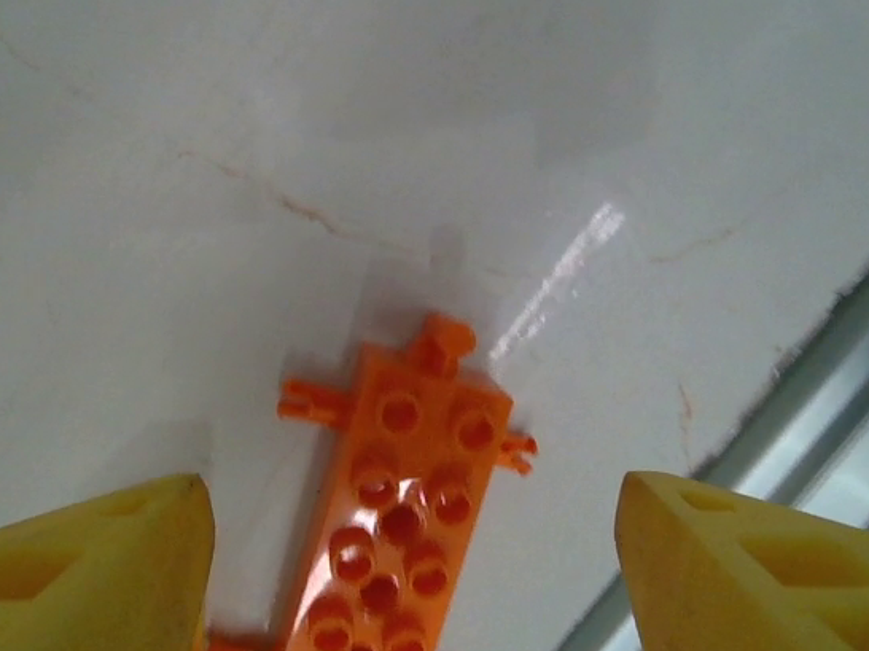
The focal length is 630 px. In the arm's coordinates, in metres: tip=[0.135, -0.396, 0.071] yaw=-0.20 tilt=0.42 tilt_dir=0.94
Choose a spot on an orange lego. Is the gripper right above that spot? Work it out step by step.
Orange lego: pixel (400, 505)
Where the gripper would land: (386, 440)
Offset right in the image: about 0.003 m
Offset up in the image: about -0.015 m
Image right, in the arm's axes = (cos(yaw), sin(yaw)) = (cos(-0.20), sin(-0.20)) = (0.980, -0.199)
Image up, in the arm's axes = (-sin(yaw), cos(yaw)) = (0.199, 0.980)
Move = offset right * image right + offset up * image up = 0.003 * (0.980, -0.199) + (-0.015) * (0.199, 0.980) = (0.000, -0.015) m
Target = tip + move = (0.135, -0.396) + (0.000, -0.015) = (0.135, -0.411) m
Length of the move = sqrt(0.000^2 + (-0.015)^2) = 0.015 m
Lined up (within 0.02 m)? 0.015 < 0.02, so yes
